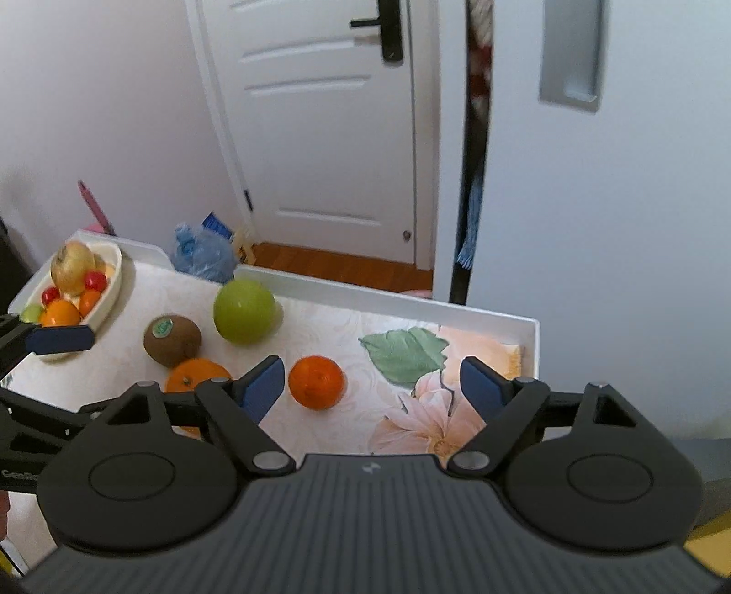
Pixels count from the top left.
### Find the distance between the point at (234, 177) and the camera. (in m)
1.382 m.

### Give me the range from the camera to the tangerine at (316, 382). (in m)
0.225 m.

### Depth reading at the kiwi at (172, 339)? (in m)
0.250 m.

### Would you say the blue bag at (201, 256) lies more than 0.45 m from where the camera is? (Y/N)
Y.

